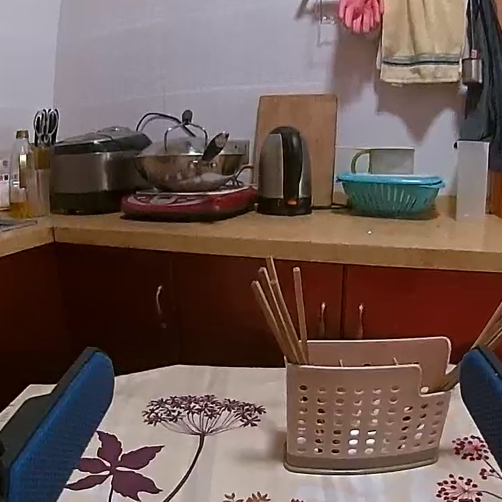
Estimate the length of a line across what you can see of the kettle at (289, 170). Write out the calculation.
True size: about 13.5 cm
Edge pixels: (258, 170), (309, 170)
Size in pixels = 309 - 258 = 51 px
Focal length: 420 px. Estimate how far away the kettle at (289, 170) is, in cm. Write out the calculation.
Depth = focal length * true size / size in pixels = 420 * 13.5 / 51 = 111.2 cm
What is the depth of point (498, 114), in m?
1.055
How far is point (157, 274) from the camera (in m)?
0.878
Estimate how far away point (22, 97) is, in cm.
135.4
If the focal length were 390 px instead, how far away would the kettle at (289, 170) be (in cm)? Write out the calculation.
Depth = focal length * true size / size in pixels = 390 * 13.5 / 51 = 103.2 cm
